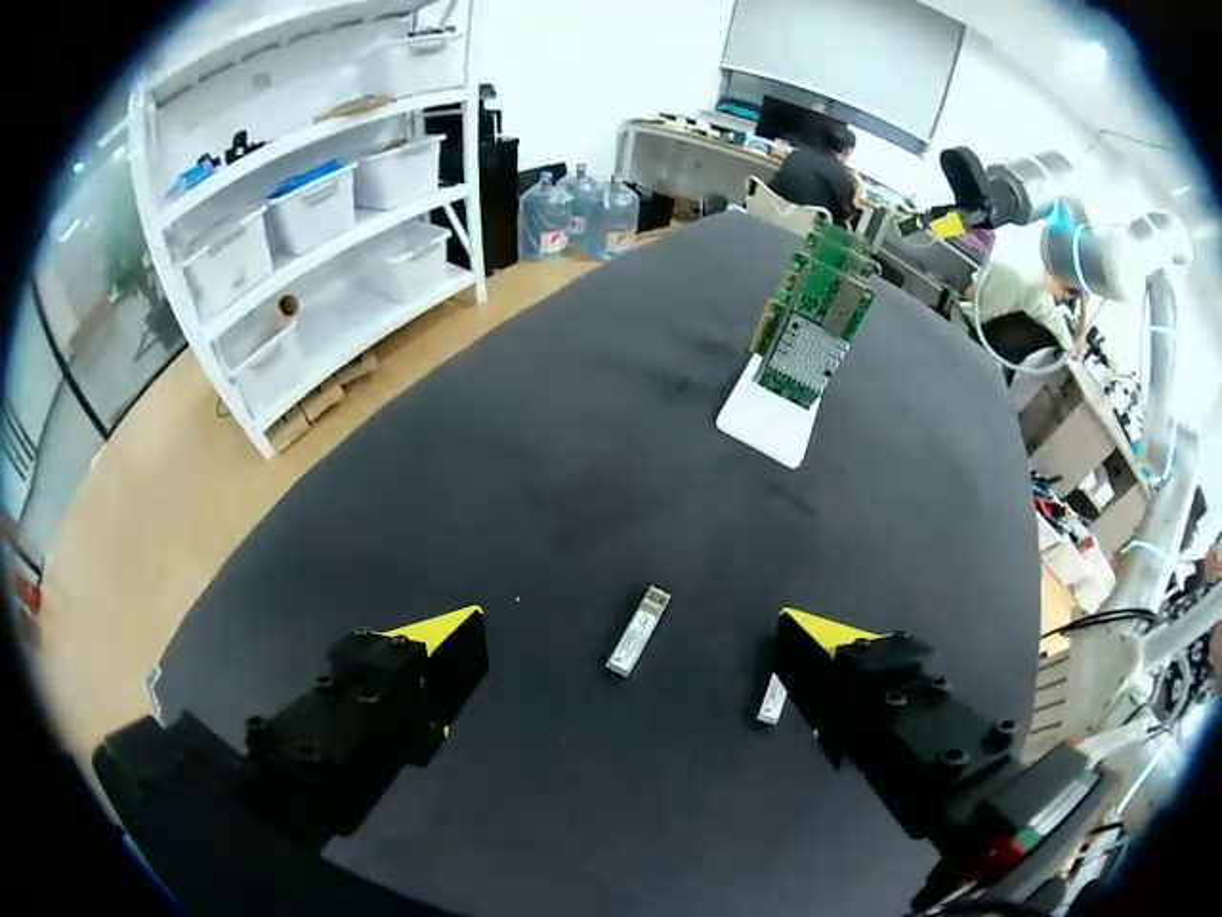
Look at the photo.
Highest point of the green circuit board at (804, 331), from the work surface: 6 inches
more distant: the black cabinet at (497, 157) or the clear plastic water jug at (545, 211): the clear plastic water jug
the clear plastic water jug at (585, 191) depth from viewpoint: 70 inches
